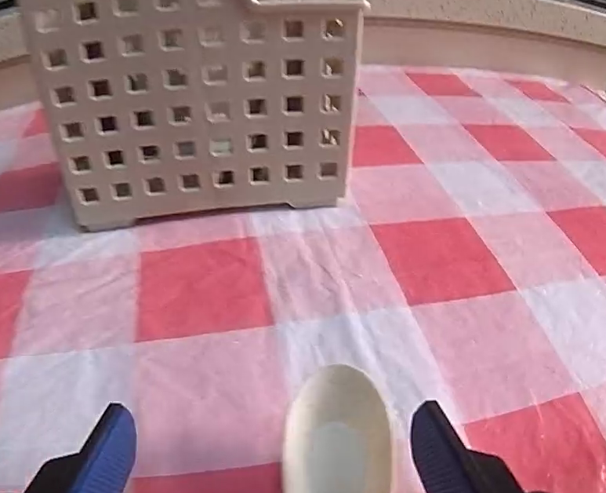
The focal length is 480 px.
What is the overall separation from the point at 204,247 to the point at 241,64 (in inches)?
3.42

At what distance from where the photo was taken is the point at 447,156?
12.13 inches

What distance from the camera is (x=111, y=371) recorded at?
0.169 metres

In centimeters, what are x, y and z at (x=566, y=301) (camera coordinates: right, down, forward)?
(12.5, 2.3, 20.5)

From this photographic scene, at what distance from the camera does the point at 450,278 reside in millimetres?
214

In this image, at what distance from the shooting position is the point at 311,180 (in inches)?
9.51

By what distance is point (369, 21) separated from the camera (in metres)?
0.416

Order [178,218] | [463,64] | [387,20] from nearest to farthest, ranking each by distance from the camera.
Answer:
1. [178,218]
2. [387,20]
3. [463,64]

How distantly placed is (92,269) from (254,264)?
3.07 inches

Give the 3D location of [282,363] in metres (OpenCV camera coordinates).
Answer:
(-0.007, 0.043, 0.175)

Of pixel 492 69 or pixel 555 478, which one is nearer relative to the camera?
pixel 555 478

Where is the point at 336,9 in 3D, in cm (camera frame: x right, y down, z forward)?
(1.5, -9.9, 18.5)

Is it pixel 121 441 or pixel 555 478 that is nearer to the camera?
pixel 121 441

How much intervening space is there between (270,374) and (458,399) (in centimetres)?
7.0

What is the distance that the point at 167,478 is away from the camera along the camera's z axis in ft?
0.449

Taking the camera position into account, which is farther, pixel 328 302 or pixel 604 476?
pixel 328 302

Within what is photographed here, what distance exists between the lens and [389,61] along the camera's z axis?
0.450 m

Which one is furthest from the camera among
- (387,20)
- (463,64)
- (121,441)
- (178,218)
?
(463,64)

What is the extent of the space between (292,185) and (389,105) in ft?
0.559

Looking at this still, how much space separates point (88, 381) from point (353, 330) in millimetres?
105

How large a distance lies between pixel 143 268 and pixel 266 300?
0.062 meters

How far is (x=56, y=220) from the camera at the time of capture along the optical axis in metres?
0.246

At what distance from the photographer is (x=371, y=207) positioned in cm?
25.7
